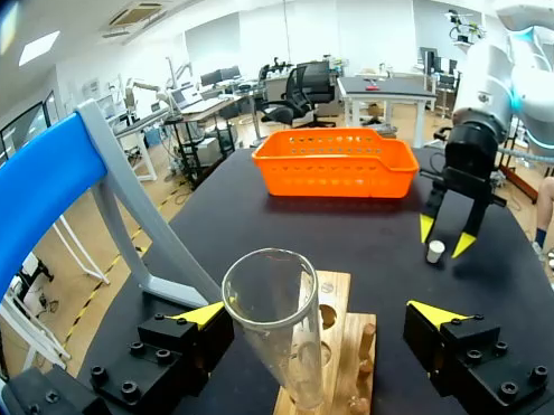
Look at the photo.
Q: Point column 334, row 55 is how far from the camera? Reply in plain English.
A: Point column 334, row 55 sits about 410.4 centimeters away.
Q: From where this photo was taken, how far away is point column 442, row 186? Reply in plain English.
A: Roughly 26.7 centimeters.
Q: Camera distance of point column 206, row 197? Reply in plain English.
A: Estimated at 51.1 centimeters.
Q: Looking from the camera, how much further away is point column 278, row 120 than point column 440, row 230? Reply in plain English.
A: It's 179.9 centimeters farther away.
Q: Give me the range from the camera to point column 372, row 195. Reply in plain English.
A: Roughly 39.9 centimeters.
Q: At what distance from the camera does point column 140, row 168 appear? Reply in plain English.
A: That's 337.0 centimeters.
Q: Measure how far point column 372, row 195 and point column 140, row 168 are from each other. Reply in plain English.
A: approx 387.4 centimeters
